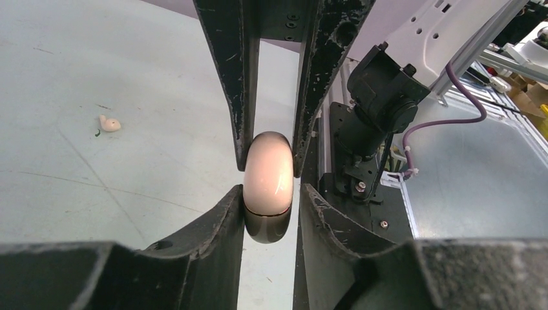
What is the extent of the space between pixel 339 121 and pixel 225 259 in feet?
1.307

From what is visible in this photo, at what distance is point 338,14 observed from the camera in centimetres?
9.8

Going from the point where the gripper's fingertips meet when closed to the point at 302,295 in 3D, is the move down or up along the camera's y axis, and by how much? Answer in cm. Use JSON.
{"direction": "down", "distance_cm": 11.8}

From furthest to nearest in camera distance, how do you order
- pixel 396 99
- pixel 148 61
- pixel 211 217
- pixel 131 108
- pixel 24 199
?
1. pixel 148 61
2. pixel 131 108
3. pixel 396 99
4. pixel 24 199
5. pixel 211 217

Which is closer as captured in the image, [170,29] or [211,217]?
[211,217]

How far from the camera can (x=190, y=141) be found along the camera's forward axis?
0.354 metres

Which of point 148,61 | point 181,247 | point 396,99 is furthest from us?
point 148,61

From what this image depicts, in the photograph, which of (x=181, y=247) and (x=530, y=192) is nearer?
(x=181, y=247)

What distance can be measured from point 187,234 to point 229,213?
0.021 metres

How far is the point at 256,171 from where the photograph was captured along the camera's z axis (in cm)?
12.1

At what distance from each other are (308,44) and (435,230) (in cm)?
36.1

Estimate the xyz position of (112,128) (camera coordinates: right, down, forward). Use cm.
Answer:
(-19.2, -3.2, 32.5)

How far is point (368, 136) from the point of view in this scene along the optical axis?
377mm

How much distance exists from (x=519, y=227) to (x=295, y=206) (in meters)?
0.369

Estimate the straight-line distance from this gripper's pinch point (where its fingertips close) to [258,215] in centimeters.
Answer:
3.3

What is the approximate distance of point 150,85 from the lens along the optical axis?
0.401 metres

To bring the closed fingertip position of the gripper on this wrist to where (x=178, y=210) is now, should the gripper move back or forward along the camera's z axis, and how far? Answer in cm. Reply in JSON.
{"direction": "forward", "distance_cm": 13.9}

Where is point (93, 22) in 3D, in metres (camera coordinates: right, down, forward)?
(-0.307, -0.224, 0.461)

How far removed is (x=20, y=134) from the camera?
0.293 meters

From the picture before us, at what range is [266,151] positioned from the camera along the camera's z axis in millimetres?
126

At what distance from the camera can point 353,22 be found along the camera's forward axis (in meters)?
0.100

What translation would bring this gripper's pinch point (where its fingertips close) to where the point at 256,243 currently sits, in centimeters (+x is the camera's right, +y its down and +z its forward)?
(-1.8, 7.4, 14.0)

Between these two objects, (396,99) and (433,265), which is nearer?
(433,265)

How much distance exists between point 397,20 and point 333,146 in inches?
14.66

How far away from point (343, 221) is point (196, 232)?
0.159 feet

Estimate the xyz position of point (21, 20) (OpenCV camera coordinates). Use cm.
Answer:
(-38.2, -20.3, 41.3)

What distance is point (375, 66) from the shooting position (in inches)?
12.82
